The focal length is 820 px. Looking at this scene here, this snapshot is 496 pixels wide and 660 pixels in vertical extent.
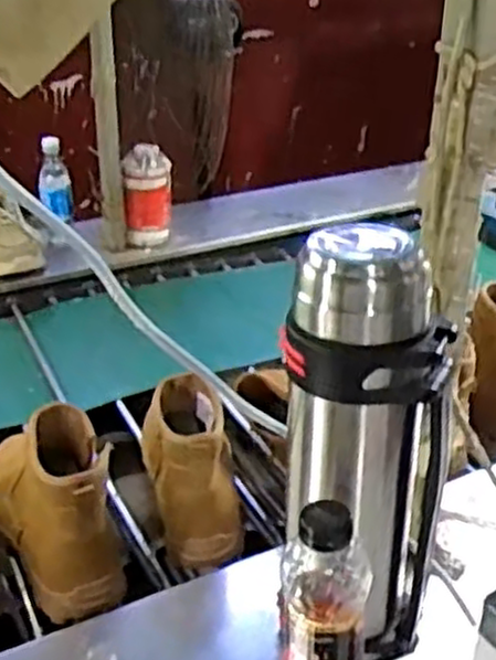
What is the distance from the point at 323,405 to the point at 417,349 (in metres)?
0.086

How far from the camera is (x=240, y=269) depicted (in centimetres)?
160.7

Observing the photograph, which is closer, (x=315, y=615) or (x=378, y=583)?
(x=315, y=615)

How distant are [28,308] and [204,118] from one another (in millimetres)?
619

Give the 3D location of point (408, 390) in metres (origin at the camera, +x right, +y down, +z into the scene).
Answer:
(0.123, 0.046, 0.633)

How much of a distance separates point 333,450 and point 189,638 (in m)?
0.258

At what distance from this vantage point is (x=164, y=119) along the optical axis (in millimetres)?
1847

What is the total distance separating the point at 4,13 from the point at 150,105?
1.381 metres

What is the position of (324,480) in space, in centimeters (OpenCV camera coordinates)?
(6.2, 12.3, 67.5)

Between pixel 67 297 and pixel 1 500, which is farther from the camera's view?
pixel 67 297

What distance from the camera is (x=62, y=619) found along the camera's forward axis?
2.652 feet

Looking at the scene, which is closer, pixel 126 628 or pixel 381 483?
pixel 381 483

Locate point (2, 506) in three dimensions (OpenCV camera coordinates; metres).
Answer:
(-0.268, 0.192, 0.900)

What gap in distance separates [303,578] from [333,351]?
0.171 metres

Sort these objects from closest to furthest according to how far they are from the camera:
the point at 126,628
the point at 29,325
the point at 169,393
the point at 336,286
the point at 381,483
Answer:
1. the point at 336,286
2. the point at 381,483
3. the point at 126,628
4. the point at 169,393
5. the point at 29,325

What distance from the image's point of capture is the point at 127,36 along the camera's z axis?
5.914 feet

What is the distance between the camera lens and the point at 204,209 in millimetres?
1798

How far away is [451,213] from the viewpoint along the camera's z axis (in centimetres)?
71.7

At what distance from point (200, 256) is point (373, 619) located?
997 mm

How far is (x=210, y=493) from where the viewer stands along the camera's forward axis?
2.829 feet

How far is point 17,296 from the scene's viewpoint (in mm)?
1419

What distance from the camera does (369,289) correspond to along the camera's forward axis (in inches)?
23.72

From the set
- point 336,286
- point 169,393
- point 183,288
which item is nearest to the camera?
point 336,286
